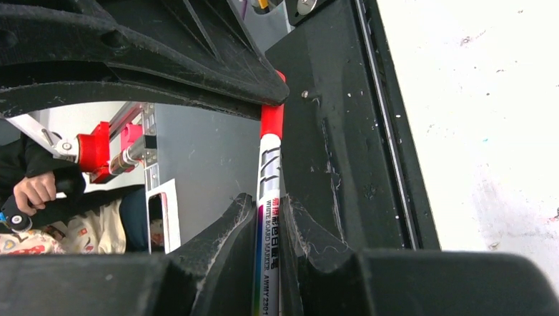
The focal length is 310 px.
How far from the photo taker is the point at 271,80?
152 millimetres

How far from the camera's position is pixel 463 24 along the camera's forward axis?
24.6cm

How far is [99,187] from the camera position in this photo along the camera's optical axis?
3.303ft

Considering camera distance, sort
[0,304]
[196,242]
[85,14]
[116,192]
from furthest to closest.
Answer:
[116,192], [85,14], [196,242], [0,304]

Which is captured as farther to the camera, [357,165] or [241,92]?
[357,165]

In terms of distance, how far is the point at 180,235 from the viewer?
574 mm

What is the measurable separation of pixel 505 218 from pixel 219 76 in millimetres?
220

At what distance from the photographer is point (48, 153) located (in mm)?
765

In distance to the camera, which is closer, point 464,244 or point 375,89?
point 464,244

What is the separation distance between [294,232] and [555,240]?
0.207 m

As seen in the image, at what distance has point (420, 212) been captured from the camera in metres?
0.264

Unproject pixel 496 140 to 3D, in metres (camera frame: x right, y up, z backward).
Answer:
(0.158, 0.012, -0.227)

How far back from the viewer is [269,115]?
155 mm

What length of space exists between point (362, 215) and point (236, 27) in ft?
0.714

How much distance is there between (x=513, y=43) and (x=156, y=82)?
0.242m

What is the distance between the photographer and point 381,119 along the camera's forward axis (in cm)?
29.5

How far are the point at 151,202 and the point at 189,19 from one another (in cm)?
60.8

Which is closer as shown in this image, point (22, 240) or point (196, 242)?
point (196, 242)

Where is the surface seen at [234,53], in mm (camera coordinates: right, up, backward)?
(-22, 50, -148)

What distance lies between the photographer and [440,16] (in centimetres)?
26.0

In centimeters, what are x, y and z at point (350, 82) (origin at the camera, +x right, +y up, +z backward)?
(7.3, 7.7, -31.9)

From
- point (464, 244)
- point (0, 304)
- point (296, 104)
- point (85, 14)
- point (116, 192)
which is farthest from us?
point (116, 192)

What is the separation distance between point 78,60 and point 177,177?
50.4cm
